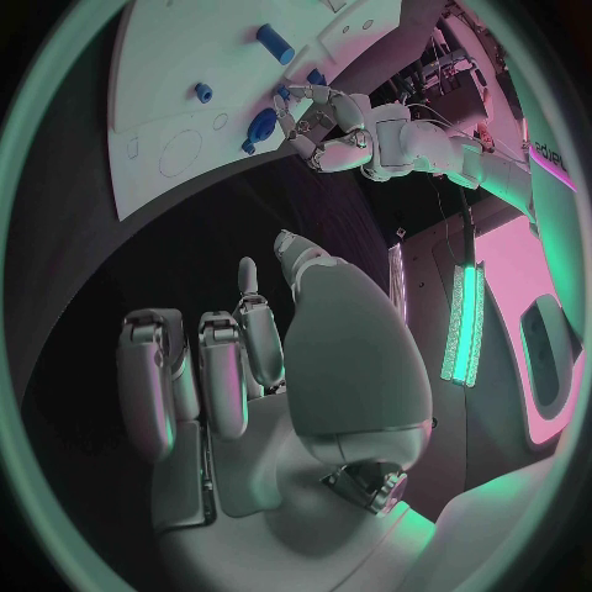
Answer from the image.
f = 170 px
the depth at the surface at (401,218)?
Around 263.8 centimetres

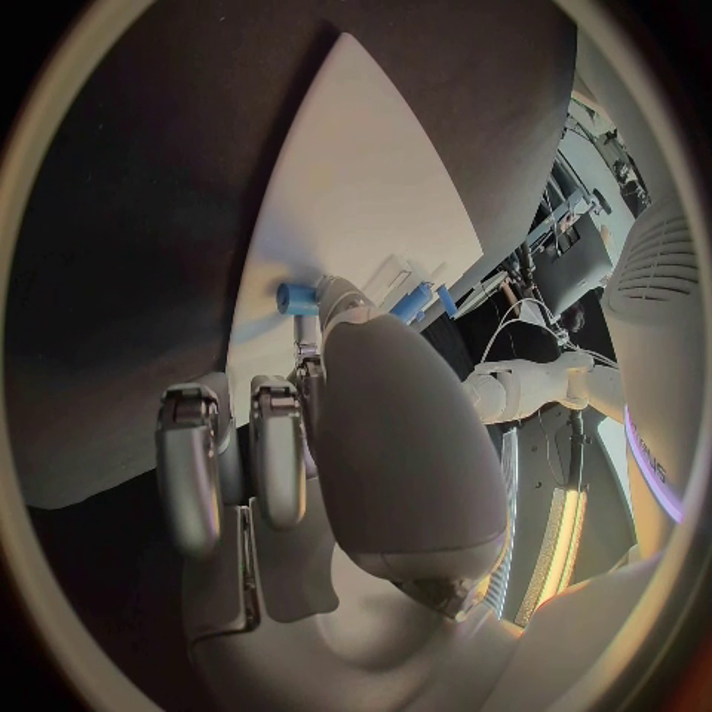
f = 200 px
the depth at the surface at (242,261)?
Around 8.3 centimetres

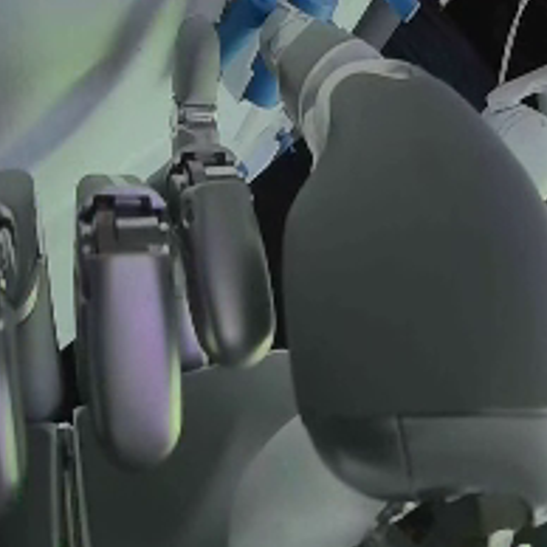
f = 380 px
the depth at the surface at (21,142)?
Around 10.2 centimetres

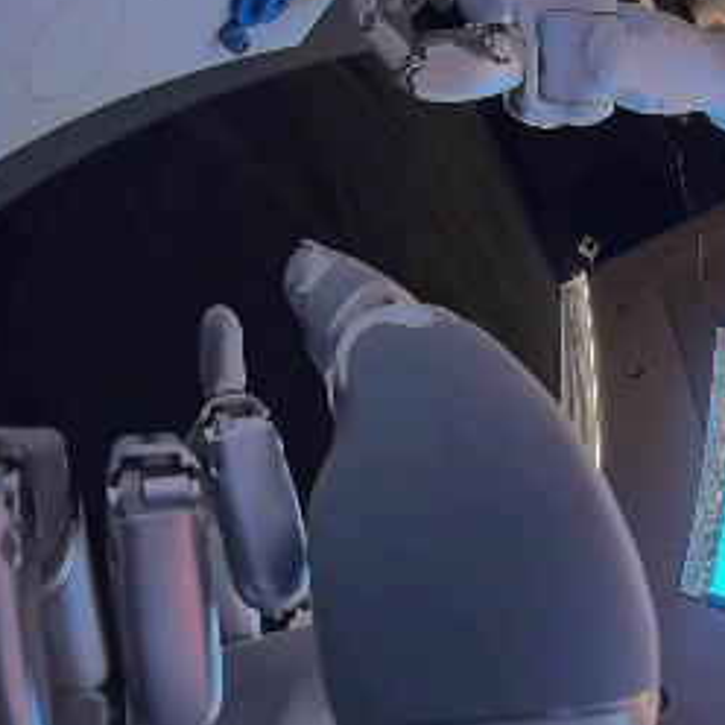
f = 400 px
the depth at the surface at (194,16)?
Around 21.7 centimetres

